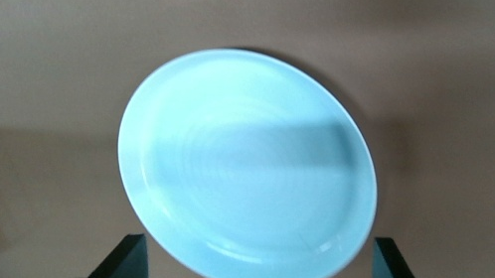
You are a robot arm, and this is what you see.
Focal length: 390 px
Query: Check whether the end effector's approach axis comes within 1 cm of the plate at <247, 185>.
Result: nope
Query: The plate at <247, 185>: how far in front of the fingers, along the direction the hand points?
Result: 119 mm
